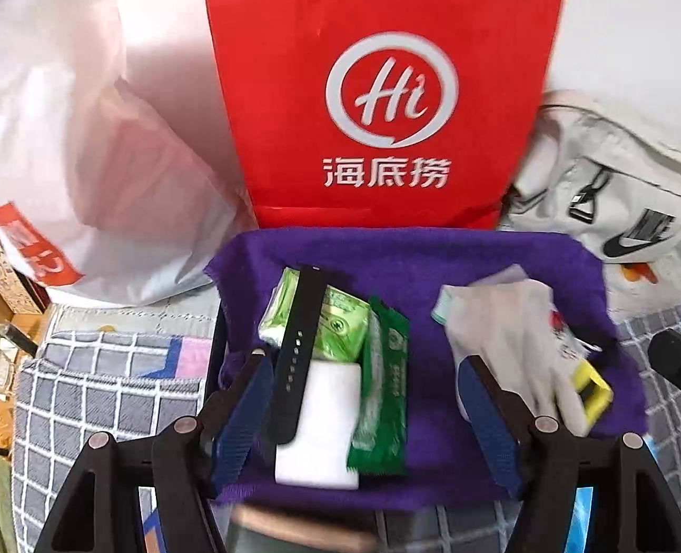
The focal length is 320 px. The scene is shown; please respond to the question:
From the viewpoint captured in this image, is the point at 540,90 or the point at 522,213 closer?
the point at 540,90

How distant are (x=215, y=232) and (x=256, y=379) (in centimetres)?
20.2

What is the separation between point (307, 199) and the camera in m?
0.26

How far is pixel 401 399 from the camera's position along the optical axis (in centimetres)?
21.0

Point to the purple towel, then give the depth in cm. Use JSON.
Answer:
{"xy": [424, 264], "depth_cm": 28.1}

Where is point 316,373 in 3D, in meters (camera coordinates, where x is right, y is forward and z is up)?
(-0.016, 0.199, -0.062)

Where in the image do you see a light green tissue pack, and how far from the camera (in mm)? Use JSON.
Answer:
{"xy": [339, 327], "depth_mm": 232}

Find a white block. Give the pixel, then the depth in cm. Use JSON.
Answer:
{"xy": [321, 432], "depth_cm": 17.8}

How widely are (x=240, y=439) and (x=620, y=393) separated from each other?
27.9 centimetres

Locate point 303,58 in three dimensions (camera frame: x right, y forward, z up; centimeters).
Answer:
(-2.5, 16.5, 13.3)

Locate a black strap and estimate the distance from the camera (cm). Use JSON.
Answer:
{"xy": [297, 359], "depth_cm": 20.4}

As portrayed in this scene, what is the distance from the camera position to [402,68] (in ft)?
0.55

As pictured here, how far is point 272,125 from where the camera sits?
205 millimetres

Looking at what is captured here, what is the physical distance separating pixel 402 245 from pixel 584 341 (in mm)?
187

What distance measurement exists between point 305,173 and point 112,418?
10.35 inches

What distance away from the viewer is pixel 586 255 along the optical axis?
0.25 m

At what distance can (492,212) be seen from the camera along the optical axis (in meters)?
0.27

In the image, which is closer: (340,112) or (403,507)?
(403,507)

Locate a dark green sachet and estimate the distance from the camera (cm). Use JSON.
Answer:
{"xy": [382, 406], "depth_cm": 19.5}

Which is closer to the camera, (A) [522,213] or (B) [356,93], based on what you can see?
(B) [356,93]

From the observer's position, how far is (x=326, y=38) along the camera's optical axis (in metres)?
0.15

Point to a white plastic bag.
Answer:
(81,148)

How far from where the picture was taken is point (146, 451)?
6.7 cm
